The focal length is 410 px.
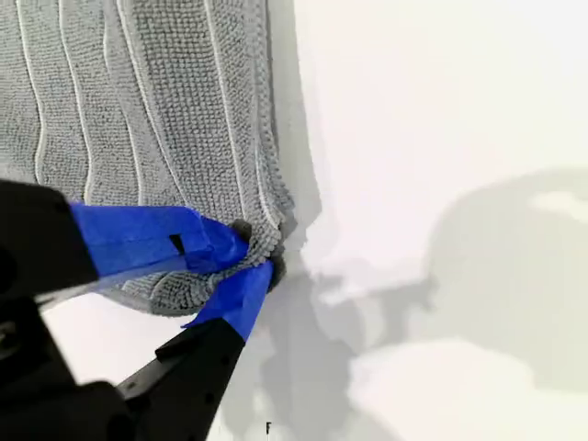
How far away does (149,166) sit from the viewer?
13.7 cm

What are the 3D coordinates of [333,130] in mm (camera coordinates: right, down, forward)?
(11, -27, 126)

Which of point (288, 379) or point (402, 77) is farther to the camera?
point (288, 379)

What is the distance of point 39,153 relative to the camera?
0.15 meters

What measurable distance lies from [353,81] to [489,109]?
38 millimetres

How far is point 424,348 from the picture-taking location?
0.14 metres

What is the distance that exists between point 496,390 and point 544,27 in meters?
0.11

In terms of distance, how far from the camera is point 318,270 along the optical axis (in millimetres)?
141

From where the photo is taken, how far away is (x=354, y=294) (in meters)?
0.14

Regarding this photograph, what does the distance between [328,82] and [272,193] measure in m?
0.04

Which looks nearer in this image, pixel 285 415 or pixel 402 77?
pixel 402 77

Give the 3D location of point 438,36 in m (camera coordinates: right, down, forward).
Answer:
(0.037, -0.048, 0.109)

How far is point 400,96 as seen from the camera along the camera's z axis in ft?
0.38

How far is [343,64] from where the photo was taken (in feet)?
0.39

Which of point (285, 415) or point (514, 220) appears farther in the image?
point (285, 415)

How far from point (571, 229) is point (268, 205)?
0.277 feet

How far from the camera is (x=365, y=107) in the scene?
0.12m
